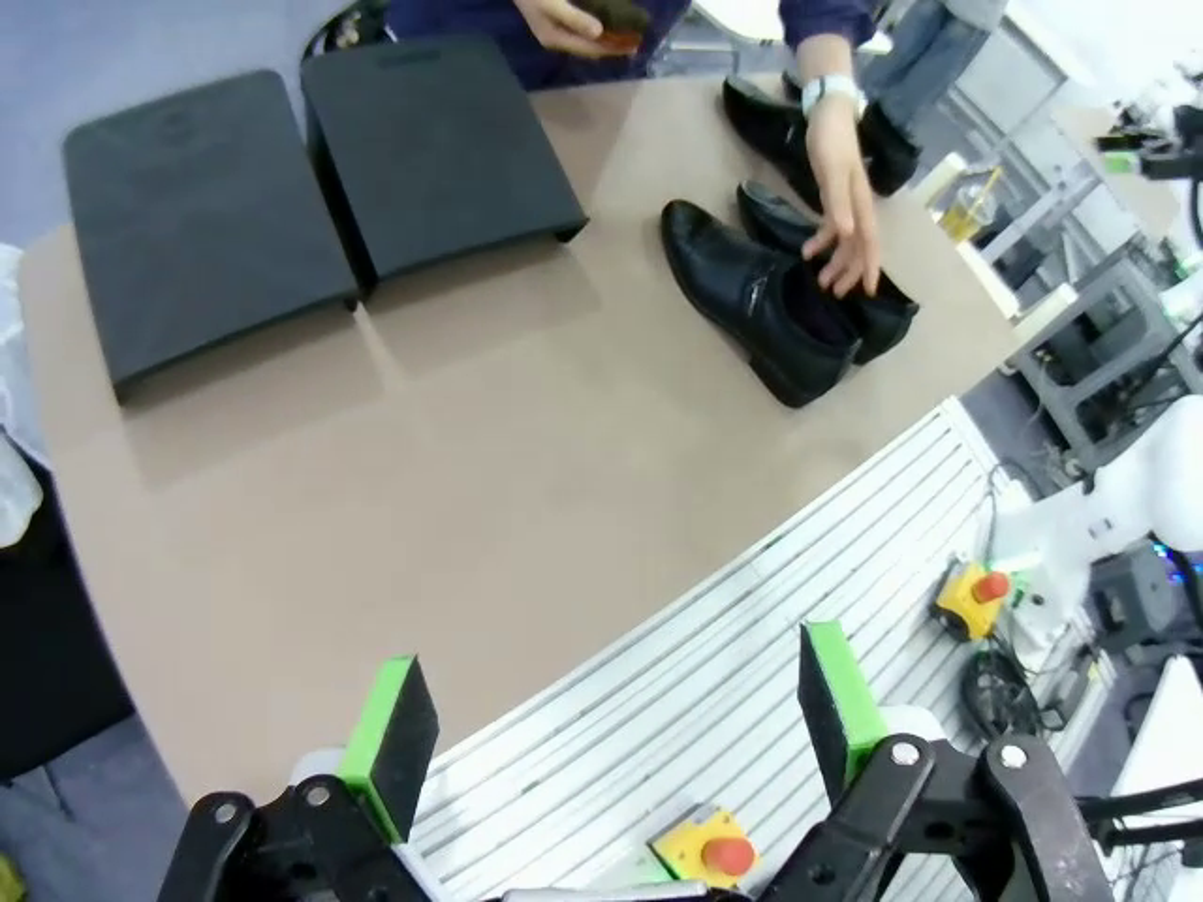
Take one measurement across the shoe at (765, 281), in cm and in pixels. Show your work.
Real span ≈ 10.8 cm
Opposite edges: (718, 325), (795, 255)
Span in the image = sqrt((795 - 718)^2 + (325 - 255)^2) = 104 px
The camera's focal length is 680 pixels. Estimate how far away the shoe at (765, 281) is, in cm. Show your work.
Depth = focal length * real span / span in the image = 680 * 10.8 / 104 = 70.6 cm
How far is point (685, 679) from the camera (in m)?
0.68
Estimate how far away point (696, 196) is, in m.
0.79
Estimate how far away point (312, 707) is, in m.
0.43
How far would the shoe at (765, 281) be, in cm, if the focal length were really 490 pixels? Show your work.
Depth = focal length * real span / span in the image = 490 * 10.8 / 104 = 50.9 cm
